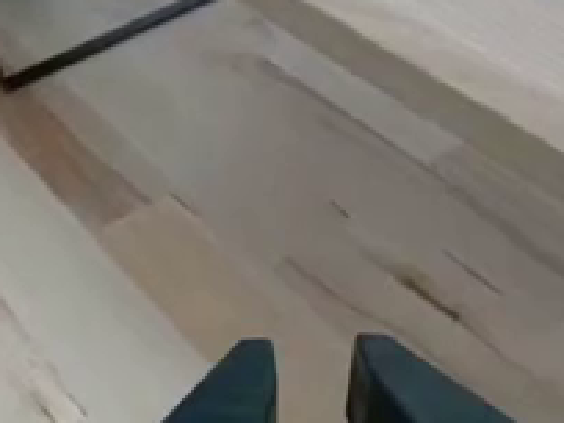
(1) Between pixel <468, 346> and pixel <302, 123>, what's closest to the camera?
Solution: Should be pixel <468, 346>.
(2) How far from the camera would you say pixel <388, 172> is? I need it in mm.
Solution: The camera is 387 mm from pixel <388, 172>.
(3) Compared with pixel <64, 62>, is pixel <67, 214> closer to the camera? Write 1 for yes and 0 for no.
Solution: 1
